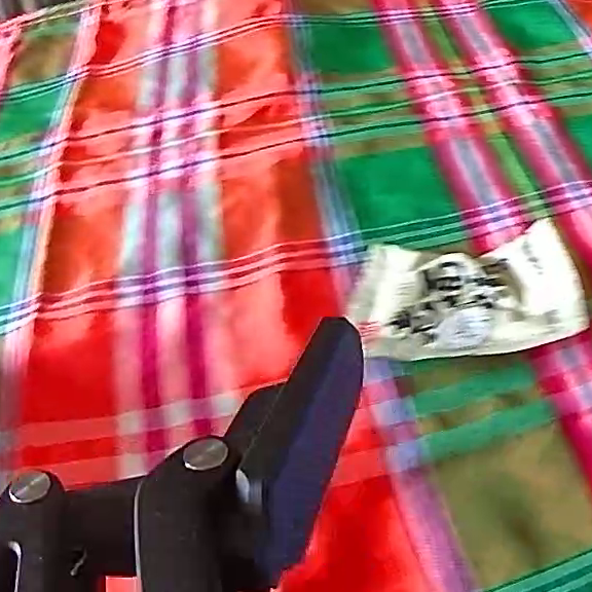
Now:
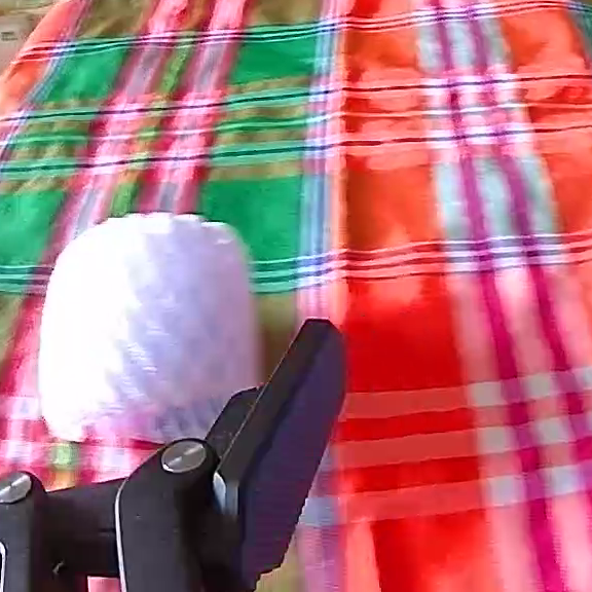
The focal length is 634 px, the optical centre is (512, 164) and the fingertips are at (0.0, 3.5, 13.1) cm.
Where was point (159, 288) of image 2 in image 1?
out of view
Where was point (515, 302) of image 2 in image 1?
[168, 333]
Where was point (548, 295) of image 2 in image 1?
[199, 324]
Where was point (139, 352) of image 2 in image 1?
out of view
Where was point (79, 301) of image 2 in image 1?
out of view
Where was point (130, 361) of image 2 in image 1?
out of view
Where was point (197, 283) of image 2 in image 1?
out of view
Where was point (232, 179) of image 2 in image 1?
out of view
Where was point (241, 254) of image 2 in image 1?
out of view
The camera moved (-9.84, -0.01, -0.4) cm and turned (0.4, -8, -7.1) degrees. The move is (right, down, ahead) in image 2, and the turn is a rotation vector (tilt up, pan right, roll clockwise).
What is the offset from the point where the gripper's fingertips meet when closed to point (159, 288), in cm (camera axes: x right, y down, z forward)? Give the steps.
In image 1: out of view, so can't triangulate
Estimated depth ≈ 14.2 cm
Right of the camera ≈ -9.0 cm
Down from the camera ≈ 3.2 cm
From the fingertips = (right, down, depth) − fingertips = (-9.0, 3.2, 14.2) − (0.0, 3.5, 13.1) = (-9.0, -0.3, 1.1) cm
If I closed now, would that point be between the fingertips? no
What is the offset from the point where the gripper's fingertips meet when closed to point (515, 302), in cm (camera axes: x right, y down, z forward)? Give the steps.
In image 1: (168, 333)
Lens distortion: too large to triangulate
Estimated depth ≈ 20.8 cm
Right of the camera = (x − centre x) × depth / focal length = (515 − 512) × 20.8 / 634 = 0.1 cm
Down from the camera = (y − centre y) × depth / focal length = (302 − 164) × 20.8 / 634 = 4.5 cm
From the fingertips = (right, down, depth) − fingertips = (0.1, 4.5, 20.8) − (0.0, 3.5, 13.1) = (0.1, 1.0, 7.7) cm
If I closed now, would that point be between the fingertips? no
